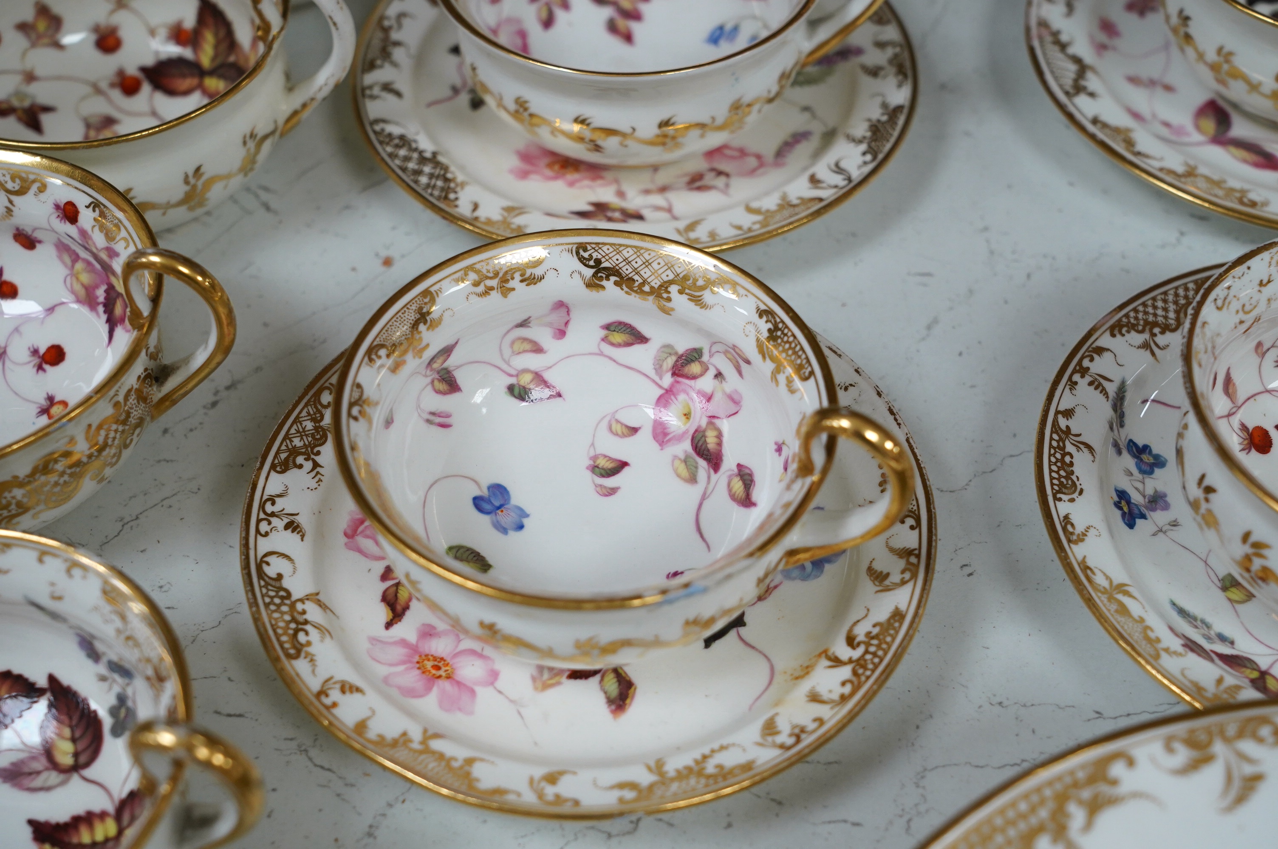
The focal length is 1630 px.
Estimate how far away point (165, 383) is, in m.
0.347
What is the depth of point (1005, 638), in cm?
35.3
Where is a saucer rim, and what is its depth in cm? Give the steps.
Location: (617, 811)
Opposite edges: (255, 622), (909, 647)
Apparent span = √((909 − 255)² + (647 − 622)²) = 654 px
Physical span ≈ 12.9 cm
Distance = focal length × physical span ÷ apparent span = 1630 × 12.9 ÷ 654 = 32.2 cm
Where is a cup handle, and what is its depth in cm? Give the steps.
Location: (216, 307)
Opposite edges: (165, 249), (198, 384)
Apparent span = √((198 − 165)² + (384 − 249)²) = 139 px
Physical span ≈ 2.9 cm
Distance = focal length × physical span ÷ apparent span = 1630 × 2.9 ÷ 139 = 34.0 cm
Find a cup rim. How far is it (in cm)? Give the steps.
Location: (602, 598)
Opposite edges: (336, 439), (837, 439)
Apparent span = 837 − 336 = 501 px
Physical span ≈ 9.3 cm
Distance = focal length × physical span ÷ apparent span = 1630 × 9.3 ÷ 501 = 30.3 cm
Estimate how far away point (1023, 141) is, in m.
0.456
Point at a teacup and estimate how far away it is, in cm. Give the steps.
Location: (600, 445)
Opposite edges: (334, 419), (911, 475)
Apparent span = √((911 − 334)² + (475 − 419)²) = 580 px
Physical span ≈ 12.4 cm
Distance = focal length × physical span ÷ apparent span = 1630 × 12.4 ÷ 580 = 34.8 cm
